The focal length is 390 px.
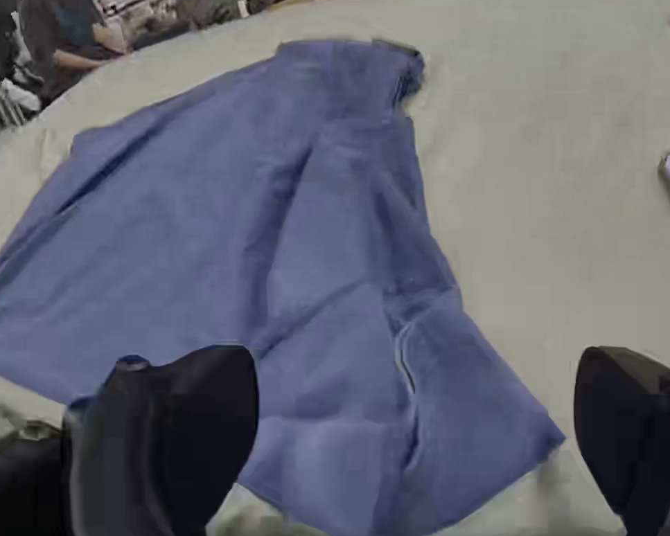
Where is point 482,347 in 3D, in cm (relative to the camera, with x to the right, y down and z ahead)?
(6.7, 3.9, 17.5)

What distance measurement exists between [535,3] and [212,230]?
0.548 m

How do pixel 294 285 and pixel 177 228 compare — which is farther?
pixel 177 228

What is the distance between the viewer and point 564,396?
0.495 ft

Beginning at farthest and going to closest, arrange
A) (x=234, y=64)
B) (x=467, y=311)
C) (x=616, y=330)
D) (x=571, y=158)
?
(x=234, y=64)
(x=571, y=158)
(x=467, y=311)
(x=616, y=330)

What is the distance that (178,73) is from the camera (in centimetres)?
71.4

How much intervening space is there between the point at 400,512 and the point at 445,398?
53mm

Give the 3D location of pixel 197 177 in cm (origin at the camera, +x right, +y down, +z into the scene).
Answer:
(-13.3, -7.9, 35.7)

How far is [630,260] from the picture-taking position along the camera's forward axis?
0.556 ft

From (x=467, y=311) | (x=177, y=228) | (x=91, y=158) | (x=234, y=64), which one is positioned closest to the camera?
(x=467, y=311)

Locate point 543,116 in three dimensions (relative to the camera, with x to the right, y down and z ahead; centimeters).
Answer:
(16.4, -11.6, 26.3)

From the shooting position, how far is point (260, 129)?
1.239 feet

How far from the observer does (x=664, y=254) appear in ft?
0.532

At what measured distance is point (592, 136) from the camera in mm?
231

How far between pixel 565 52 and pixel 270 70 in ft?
1.130

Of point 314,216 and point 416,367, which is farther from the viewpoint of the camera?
point 314,216

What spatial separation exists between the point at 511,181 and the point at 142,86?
2.699 ft

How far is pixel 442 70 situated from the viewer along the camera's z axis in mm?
364

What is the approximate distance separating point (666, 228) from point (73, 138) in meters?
0.817

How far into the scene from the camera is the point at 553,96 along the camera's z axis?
275mm

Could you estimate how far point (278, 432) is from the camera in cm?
17.2

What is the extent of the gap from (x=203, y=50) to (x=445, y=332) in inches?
36.12

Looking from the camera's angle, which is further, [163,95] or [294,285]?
[163,95]
